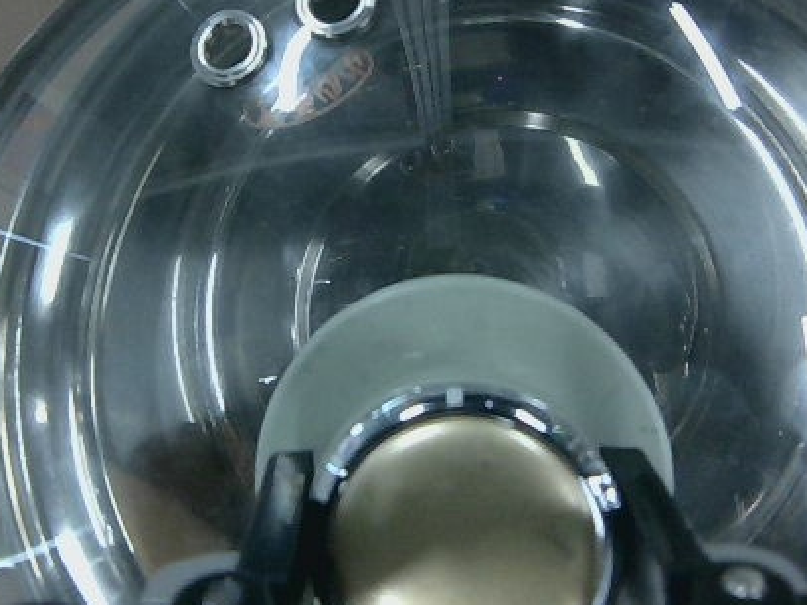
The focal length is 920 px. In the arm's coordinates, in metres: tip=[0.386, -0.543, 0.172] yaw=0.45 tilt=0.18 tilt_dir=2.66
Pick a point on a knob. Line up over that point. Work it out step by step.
Knob: at (463, 528)
Spot straight below the gripper: (453, 501)
Error right in the picture ≈ 0.003 m
Error up in the picture ≈ 0.004 m
Picture right, in the arm's axes = (cos(yaw), sin(yaw)) = (cos(0.45), sin(0.45)) = (0.900, 0.435)
Picture up, in the arm's axes = (-sin(yaw), cos(yaw)) = (-0.435, 0.900)
Move = error right × picture right + error up × picture up = 0.003 × (0.900, 0.435) + 0.004 × (-0.435, 0.900) = (0.001, 0.005) m
Goal = tip + move = (0.386, -0.543) + (0.001, 0.005) = (0.387, -0.538) m
Length of the move = √(0.001² + 0.005²) = 0.005 m
Lined up already (within 0.02 m)? 0.005 < 0.02, so yes
